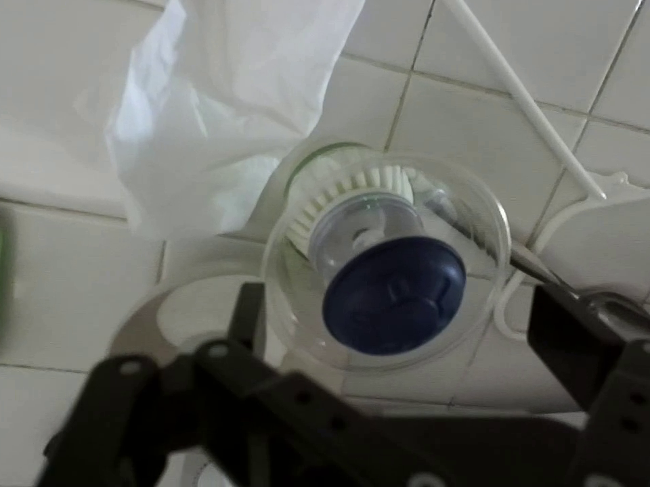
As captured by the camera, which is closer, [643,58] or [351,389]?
[643,58]

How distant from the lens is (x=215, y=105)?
0.772ft

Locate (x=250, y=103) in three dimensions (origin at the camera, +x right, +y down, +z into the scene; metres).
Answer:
(-0.037, -0.069, 0.241)

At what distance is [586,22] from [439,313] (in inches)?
7.38

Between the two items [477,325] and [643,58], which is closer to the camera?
[643,58]

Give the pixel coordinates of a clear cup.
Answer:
(484, 291)

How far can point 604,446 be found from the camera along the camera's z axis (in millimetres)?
78

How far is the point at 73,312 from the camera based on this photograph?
29.5cm

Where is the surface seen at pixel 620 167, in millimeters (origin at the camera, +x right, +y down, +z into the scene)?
(180, -47, 311)

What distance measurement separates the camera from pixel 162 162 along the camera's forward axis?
0.23 m

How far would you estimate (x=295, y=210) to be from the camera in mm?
224

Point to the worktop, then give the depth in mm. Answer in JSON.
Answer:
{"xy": [40, 277], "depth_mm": 282}

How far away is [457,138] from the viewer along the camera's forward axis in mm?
285

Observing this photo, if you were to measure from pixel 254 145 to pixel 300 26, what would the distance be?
0.06 metres

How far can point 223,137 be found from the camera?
23.8 cm

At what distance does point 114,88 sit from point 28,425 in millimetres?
234

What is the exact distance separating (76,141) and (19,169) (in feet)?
0.11

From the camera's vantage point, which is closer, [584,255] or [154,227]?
[154,227]

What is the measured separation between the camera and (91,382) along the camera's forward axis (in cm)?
10.1

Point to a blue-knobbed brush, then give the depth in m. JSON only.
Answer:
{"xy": [386, 270], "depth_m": 0.183}
